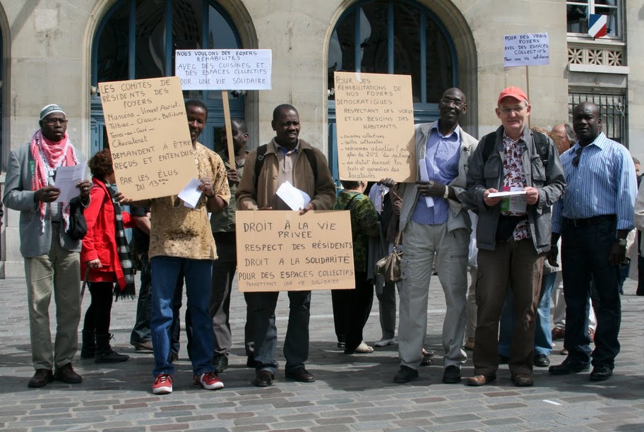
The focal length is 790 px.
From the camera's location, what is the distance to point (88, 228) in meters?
6.66

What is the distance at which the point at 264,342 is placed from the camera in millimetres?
6004

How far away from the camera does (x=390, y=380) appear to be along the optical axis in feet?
20.2

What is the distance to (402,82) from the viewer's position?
644 centimetres

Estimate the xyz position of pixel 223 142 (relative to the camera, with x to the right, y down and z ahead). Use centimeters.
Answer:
(-89, -67, 717)

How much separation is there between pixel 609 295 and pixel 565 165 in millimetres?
1110

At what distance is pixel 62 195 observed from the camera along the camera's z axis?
5.89 metres

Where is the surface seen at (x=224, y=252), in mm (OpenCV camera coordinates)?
(-839, 312, 6793)

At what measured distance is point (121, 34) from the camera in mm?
14281

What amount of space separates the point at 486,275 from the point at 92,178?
11.9 feet

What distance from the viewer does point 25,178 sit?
6.03 meters

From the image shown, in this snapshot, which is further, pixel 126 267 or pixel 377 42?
pixel 377 42

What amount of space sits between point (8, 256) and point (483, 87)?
8.99m

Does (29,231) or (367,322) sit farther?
(367,322)

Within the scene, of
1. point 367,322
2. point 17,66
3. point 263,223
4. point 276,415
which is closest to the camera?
point 276,415

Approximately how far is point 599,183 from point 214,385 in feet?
10.9

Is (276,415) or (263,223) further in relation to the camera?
(263,223)

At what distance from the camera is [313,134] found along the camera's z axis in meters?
14.2

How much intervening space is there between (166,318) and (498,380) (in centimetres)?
257

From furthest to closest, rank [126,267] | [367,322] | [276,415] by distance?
[367,322] → [126,267] → [276,415]

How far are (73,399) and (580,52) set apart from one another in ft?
43.3

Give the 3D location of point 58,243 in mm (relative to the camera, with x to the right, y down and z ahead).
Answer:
(-2023, 209, 6074)

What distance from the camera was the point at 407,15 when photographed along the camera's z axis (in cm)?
1538
